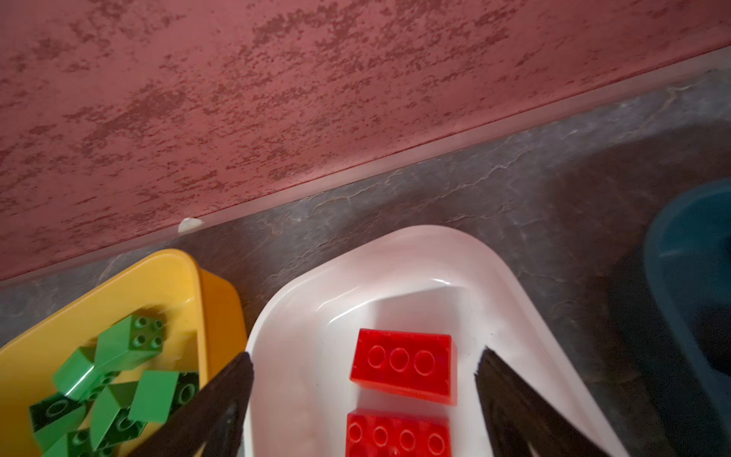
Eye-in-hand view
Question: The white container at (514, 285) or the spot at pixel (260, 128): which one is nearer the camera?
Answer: the white container at (514, 285)

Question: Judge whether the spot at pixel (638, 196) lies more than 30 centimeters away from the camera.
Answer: no

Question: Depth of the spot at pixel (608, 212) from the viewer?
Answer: approximately 18.8 centimeters

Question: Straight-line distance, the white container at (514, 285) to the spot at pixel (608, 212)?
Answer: approximately 12.6 centimeters

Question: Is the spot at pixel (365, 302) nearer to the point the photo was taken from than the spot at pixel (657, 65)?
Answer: yes

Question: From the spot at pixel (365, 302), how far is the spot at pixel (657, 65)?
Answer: approximately 33.9 centimeters

